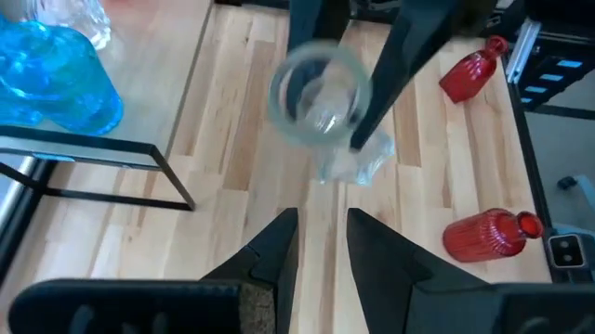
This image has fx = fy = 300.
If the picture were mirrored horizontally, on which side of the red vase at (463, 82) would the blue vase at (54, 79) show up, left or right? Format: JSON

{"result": "right"}

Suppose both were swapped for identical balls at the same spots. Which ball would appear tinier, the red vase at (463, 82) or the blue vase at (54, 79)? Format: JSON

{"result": "the red vase"}

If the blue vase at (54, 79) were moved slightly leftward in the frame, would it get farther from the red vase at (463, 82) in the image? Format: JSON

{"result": "yes"}

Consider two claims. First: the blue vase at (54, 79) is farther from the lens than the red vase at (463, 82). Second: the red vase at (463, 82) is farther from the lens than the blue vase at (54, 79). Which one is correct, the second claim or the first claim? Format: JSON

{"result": "the second claim"}

